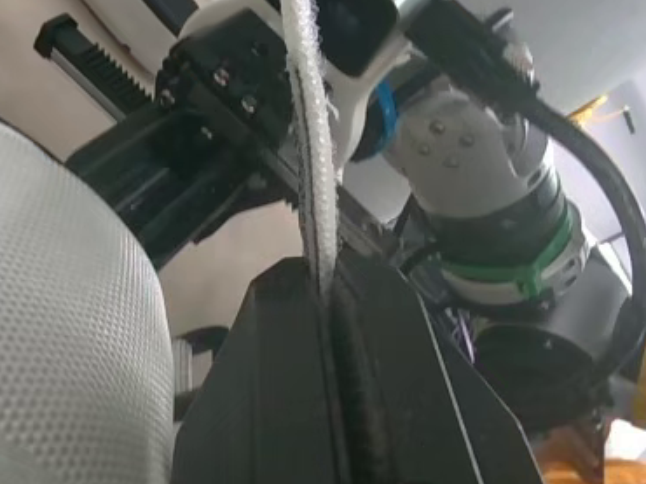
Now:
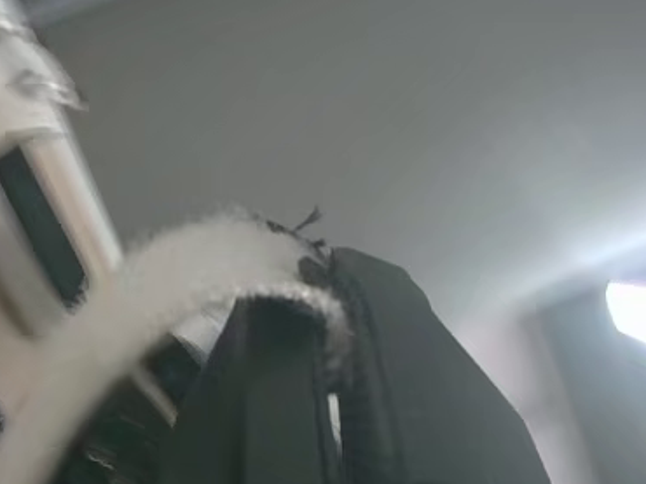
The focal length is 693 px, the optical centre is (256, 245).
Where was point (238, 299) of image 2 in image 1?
moved
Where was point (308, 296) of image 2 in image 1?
moved
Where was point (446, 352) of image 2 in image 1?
on the gripper
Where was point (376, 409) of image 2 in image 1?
on the gripper
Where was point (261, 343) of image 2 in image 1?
on the gripper
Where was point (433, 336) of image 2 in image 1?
on the gripper
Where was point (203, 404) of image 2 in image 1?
on the gripper
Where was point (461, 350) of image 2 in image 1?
on the gripper
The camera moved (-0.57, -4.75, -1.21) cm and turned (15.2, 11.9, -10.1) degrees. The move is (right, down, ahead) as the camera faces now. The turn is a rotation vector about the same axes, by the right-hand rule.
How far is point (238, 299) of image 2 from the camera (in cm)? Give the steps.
In image 1: it moved, so can't triangulate
Depth ≈ 7.7 cm
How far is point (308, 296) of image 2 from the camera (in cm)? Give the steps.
In image 1: it moved, so can't triangulate
Depth ≈ 7.7 cm
